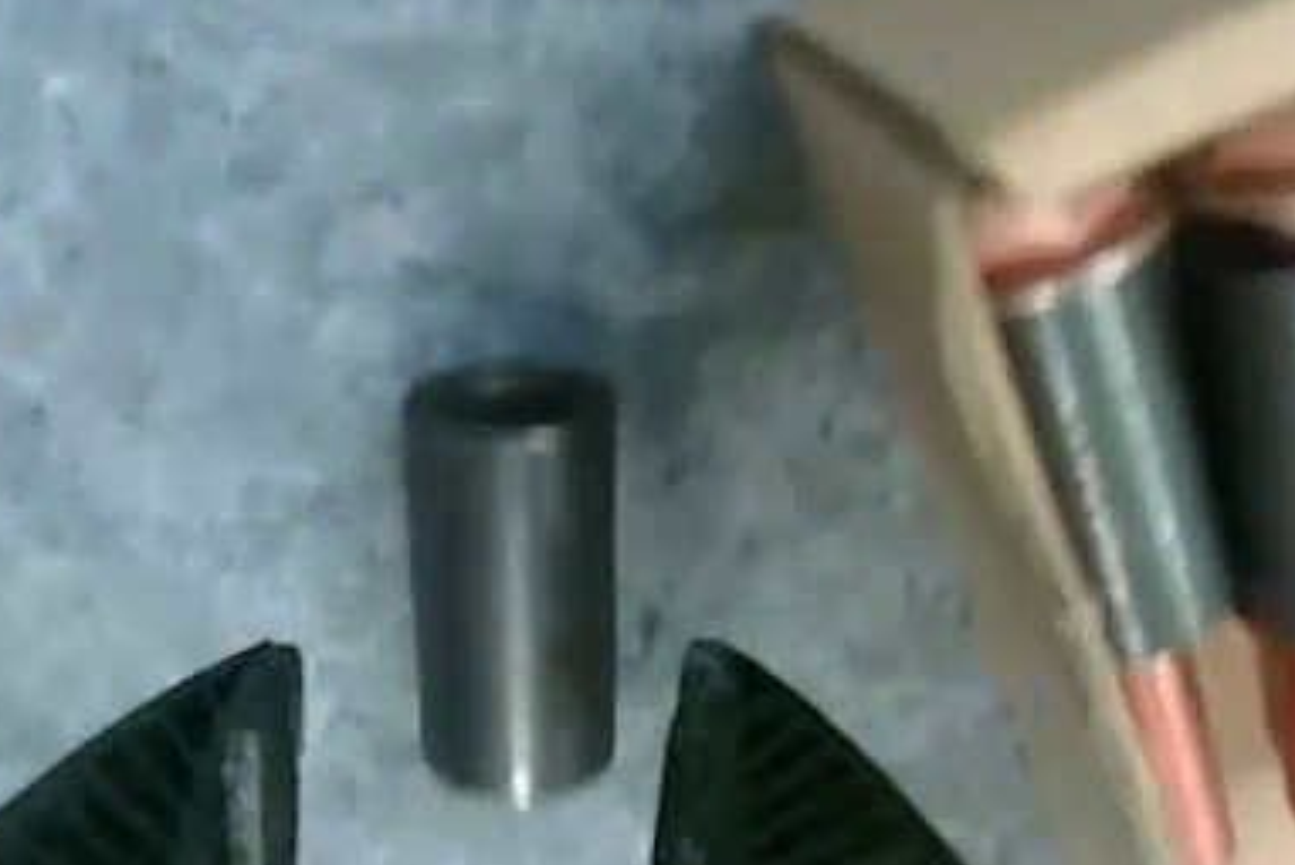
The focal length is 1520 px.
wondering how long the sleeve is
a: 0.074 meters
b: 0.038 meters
b
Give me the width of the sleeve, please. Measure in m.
0.017 meters
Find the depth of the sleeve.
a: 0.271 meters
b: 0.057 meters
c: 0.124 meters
c
